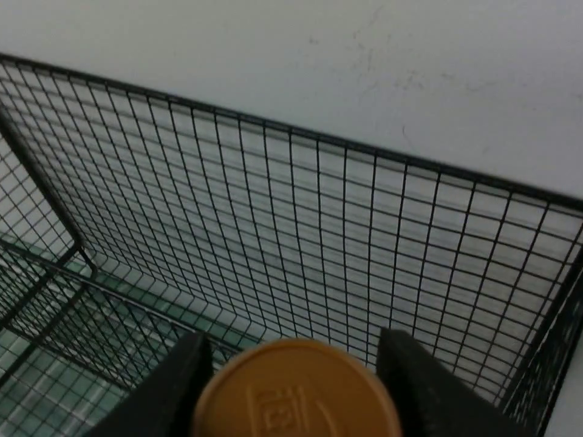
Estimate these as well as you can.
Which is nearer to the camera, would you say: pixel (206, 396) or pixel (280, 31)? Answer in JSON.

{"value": "pixel (206, 396)"}

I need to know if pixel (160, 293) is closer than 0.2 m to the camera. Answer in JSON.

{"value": false}

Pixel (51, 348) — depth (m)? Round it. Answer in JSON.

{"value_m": 0.49}

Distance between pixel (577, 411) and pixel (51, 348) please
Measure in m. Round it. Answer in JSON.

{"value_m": 0.42}

